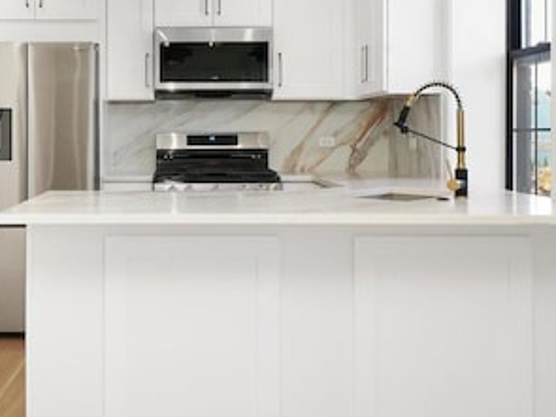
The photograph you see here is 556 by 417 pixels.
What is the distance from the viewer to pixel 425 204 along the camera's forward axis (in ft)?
7.99

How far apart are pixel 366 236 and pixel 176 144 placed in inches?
96.3

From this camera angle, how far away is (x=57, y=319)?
2.25m

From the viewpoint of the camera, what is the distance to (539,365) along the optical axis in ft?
8.17

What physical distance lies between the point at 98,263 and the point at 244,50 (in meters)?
2.24

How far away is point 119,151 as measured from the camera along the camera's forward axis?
459 centimetres

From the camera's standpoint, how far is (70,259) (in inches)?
88.0

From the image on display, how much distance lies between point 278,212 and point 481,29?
81.4 inches

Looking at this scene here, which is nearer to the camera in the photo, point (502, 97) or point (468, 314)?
point (468, 314)

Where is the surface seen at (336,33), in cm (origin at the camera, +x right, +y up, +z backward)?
(34, 106, -431)

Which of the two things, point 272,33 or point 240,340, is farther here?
point 272,33

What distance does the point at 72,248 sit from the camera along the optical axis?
223 cm

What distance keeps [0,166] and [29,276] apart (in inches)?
70.9

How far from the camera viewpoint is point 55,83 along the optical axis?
3.81 metres

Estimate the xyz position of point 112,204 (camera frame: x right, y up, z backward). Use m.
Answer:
(-0.53, 0.01, -2.24)

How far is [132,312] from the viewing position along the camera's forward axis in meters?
2.28

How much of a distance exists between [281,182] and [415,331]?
1966 mm

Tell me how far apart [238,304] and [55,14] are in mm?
2458

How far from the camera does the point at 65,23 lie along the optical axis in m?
3.98

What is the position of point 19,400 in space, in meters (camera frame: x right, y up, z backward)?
(-1.10, -0.82, -2.96)

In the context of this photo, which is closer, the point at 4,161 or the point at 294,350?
the point at 294,350
